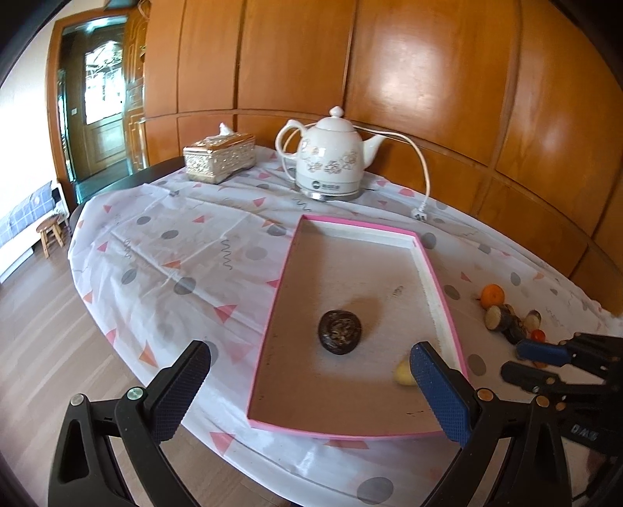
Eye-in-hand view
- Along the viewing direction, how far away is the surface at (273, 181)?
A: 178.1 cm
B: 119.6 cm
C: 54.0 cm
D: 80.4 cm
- C
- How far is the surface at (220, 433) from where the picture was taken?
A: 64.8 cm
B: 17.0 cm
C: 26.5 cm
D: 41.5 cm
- B
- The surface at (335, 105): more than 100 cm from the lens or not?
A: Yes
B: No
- B
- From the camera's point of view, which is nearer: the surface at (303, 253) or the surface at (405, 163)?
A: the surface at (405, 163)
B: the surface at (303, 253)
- B
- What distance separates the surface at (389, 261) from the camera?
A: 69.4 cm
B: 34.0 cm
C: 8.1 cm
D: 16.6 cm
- B
